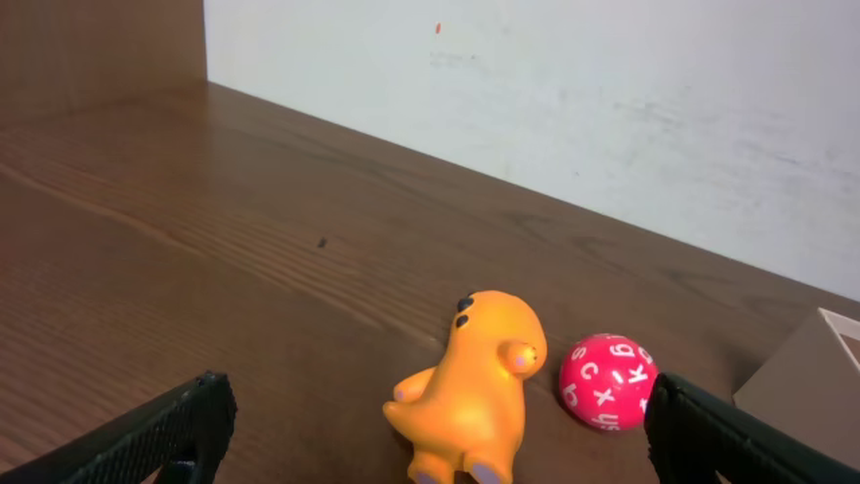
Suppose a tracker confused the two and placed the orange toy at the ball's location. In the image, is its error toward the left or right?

right

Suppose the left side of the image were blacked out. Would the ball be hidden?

no

